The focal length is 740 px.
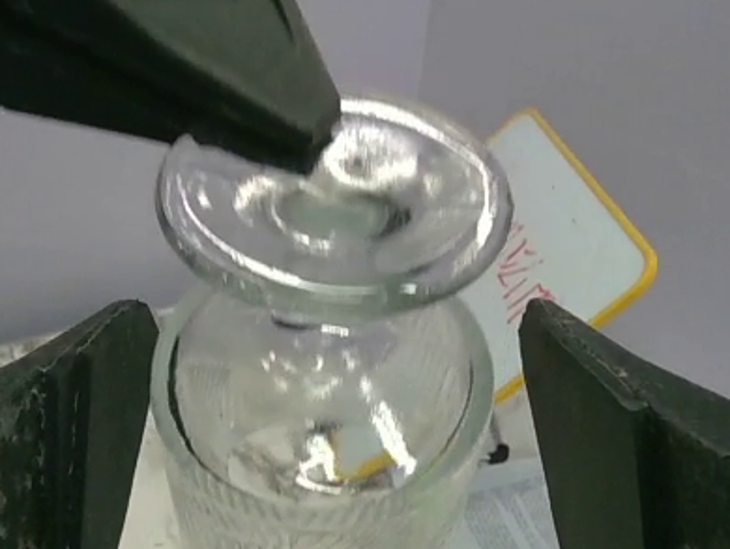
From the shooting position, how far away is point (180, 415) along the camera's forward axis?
135 mm

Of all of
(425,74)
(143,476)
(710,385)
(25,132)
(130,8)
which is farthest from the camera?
(425,74)

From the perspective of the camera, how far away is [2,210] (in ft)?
2.185

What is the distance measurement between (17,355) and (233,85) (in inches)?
25.37

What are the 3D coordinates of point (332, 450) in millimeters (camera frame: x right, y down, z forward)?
(-6, 30, 129)

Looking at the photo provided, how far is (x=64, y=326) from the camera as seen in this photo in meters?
0.760

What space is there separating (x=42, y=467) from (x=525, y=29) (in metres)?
0.739

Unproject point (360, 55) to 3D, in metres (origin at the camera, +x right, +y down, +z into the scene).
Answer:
(-0.006, -0.253, 0.831)

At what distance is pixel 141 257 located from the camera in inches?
30.71

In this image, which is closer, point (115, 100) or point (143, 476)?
point (115, 100)

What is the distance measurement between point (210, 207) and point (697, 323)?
2.173 feet

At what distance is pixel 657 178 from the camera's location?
673 mm

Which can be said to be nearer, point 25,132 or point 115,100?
point 115,100

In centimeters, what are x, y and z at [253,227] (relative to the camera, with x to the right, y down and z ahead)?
(-1.6, -0.7, 10.8)

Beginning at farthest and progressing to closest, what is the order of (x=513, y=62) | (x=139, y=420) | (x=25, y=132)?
(x=513, y=62) → (x=25, y=132) → (x=139, y=420)

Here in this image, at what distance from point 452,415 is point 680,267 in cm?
61.2

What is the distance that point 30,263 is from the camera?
70.7 cm

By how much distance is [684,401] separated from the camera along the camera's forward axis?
91 millimetres

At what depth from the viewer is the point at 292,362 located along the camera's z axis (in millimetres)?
133

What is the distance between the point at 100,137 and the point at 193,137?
0.613m

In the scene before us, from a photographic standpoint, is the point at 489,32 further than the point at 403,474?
Yes

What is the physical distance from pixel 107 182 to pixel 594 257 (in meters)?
0.471

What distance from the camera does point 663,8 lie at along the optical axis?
0.623 m
